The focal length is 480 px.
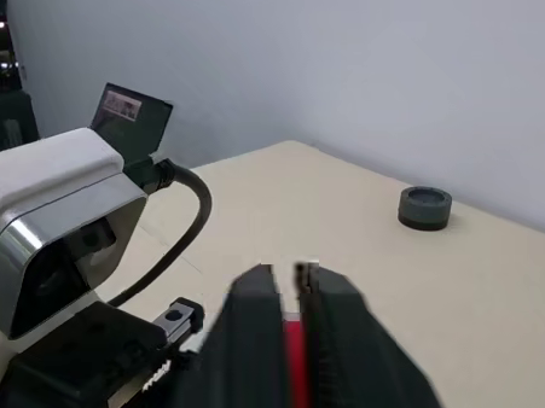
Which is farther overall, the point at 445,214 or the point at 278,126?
the point at 278,126

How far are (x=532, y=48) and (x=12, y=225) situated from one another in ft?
1.984

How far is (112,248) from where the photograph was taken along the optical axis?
13.9 centimetres

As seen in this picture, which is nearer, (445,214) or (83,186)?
(83,186)

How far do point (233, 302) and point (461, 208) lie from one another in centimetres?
62.6

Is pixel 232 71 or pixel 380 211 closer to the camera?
pixel 380 211

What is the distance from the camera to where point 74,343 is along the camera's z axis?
143 mm

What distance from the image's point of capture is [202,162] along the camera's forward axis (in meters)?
1.071

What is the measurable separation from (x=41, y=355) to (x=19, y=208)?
57mm

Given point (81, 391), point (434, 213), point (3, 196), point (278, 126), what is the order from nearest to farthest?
point (3, 196) → point (81, 391) → point (434, 213) → point (278, 126)

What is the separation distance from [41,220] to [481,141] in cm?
62.3

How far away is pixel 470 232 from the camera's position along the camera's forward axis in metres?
0.596

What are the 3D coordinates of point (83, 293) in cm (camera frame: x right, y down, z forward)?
(-6.0, 2.9, 14.7)

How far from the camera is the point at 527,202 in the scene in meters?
0.613

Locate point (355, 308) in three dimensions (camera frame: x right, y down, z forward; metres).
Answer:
(0.014, 0.017, 0.079)

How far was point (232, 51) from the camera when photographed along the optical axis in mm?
901

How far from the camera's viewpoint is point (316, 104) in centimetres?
81.1

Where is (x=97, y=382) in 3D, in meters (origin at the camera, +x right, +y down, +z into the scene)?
(-0.050, 0.051, 0.130)

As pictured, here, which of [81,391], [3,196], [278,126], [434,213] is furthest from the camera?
[278,126]

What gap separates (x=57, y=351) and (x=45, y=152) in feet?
0.207

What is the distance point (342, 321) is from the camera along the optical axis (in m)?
0.075

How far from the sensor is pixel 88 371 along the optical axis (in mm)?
132
